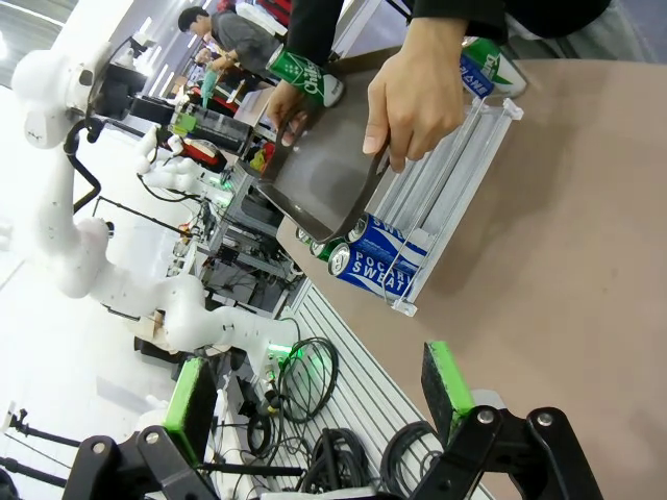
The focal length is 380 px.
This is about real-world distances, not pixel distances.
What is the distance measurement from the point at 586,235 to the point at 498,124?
26.2cm

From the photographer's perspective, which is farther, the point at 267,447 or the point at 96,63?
the point at 267,447

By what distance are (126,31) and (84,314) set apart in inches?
127.29

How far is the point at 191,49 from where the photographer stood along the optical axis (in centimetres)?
388.2

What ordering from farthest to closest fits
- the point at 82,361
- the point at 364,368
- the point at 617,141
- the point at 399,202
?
the point at 82,361, the point at 364,368, the point at 399,202, the point at 617,141

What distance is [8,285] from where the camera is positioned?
2.281 meters

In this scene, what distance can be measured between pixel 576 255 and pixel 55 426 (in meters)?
2.495

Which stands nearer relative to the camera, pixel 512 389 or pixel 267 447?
pixel 512 389

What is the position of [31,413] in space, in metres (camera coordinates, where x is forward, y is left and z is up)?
(1.569, 1.782, -0.918)

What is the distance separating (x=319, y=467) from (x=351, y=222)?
0.619 m

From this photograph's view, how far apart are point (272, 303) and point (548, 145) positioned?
293.6cm

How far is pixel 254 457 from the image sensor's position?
1.054 meters

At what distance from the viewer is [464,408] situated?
0.334ft

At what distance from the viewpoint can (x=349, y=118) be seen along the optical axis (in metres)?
0.576

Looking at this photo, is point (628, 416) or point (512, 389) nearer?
point (628, 416)

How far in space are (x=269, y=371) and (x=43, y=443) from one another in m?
1.432

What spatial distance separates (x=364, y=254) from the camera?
0.548m

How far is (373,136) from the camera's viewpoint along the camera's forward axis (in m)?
0.390

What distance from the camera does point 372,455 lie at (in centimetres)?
71.7

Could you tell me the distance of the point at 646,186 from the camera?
0.326 metres

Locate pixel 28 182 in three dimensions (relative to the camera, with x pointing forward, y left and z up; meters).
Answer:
(2.641, 2.840, 0.695)

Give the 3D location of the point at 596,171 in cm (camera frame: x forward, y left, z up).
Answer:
(39.1, -33.5, 11.0)

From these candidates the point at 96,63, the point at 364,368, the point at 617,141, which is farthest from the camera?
the point at 364,368
